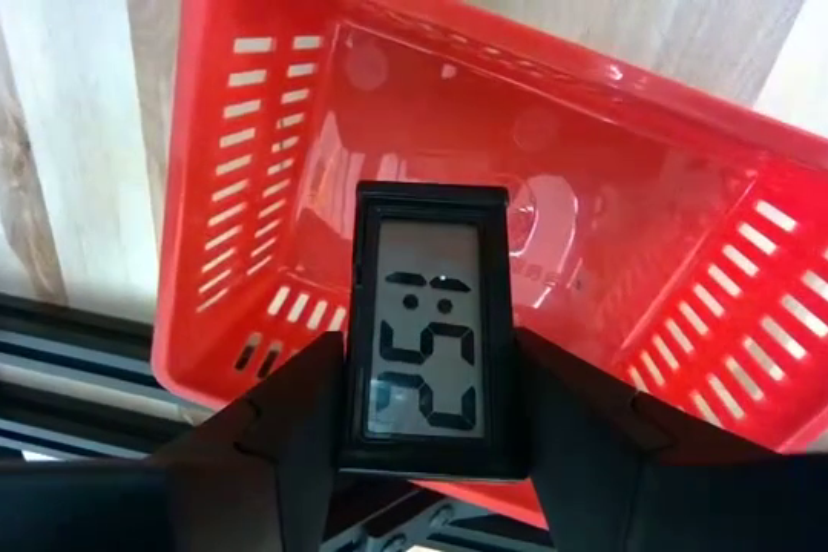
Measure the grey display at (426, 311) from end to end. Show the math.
Actual size ~ 4.2 cm
Endpoints: (425, 434), (428, 222)
Apparent size = sqrt((428 - 425)**2 + (434 - 222)**2) = 212 px
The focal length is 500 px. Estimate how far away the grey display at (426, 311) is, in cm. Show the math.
Depth = focal length * actual size / apparent size = 500 * 4.2 / 212 = 9.9 cm
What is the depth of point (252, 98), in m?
0.12
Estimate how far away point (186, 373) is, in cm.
14.3
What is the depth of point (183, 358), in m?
0.14
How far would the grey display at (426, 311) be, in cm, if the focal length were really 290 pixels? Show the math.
Depth = focal length * actual size / apparent size = 290 * 4.2 / 212 = 5.7 cm
